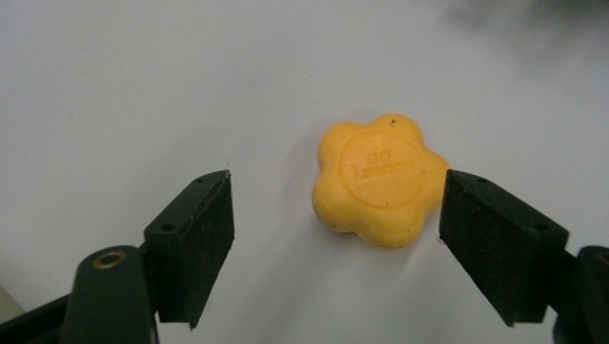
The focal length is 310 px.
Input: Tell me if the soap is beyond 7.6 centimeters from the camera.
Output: yes
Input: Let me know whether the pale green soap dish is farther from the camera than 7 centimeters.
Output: can't see any pale green soap dish
